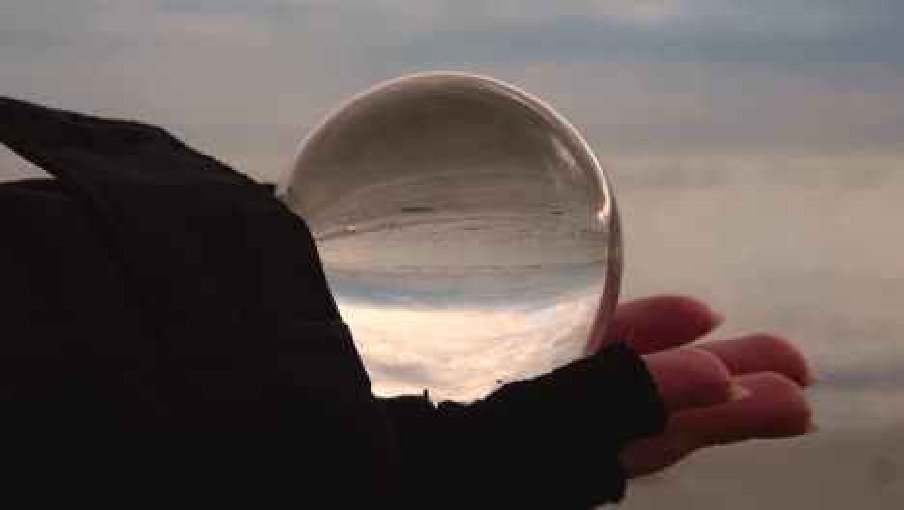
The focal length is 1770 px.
> Determine whether the glass sphere is narrower than 5 cm.
Options: Yes | No
No
